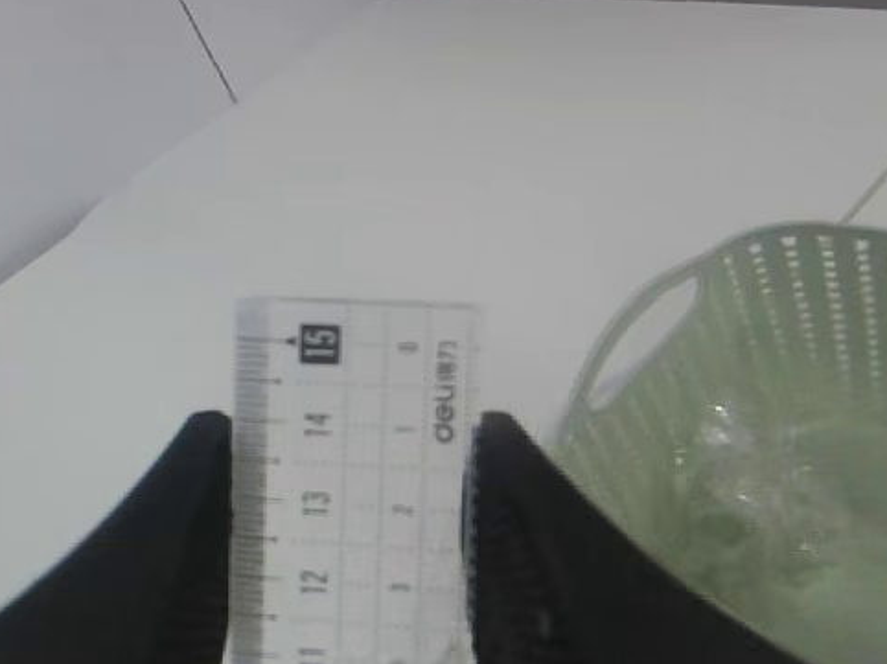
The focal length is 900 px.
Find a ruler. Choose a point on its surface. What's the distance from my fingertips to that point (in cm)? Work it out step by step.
Where the fingertips would meet: pixel (350, 477), depth ≈ 12.0 cm
Ruler: pixel (356, 392), depth ≈ 11.2 cm
Ahead = object depth - fingertip depth = 11.2 - 12.0 = -0.8 cm
Right of the fingertips ≈ 0.0 cm
Down from the fingertips ≈ -1.3 cm
Total distance = √(ahead² + right² + down²) = √((-0.8)² + 0.0² + (-1.3)²) = 1.5 cm
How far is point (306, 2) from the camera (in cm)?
93.9
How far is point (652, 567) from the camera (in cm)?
8.3
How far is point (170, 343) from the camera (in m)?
0.618
